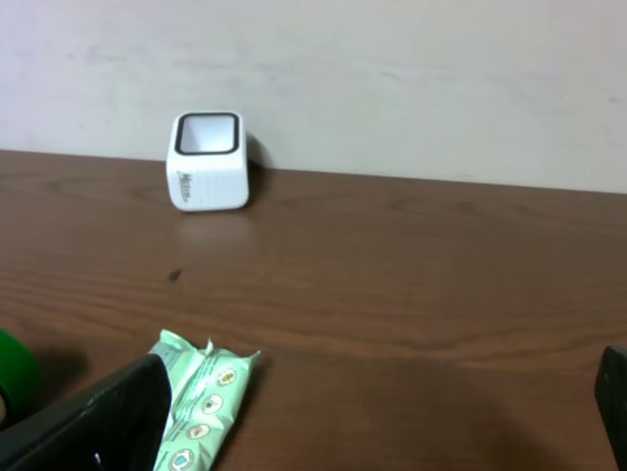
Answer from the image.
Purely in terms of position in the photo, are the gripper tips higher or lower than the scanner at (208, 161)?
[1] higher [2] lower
[2] lower
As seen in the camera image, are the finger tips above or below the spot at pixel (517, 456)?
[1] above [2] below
[1] above
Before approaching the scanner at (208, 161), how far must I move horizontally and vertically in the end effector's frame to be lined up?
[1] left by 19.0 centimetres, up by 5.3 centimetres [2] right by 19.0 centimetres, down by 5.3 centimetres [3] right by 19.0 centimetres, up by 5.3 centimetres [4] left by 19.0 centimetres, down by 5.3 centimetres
[4] left by 19.0 centimetres, down by 5.3 centimetres
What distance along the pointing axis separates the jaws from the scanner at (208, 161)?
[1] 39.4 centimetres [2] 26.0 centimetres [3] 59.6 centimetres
[1] 39.4 centimetres
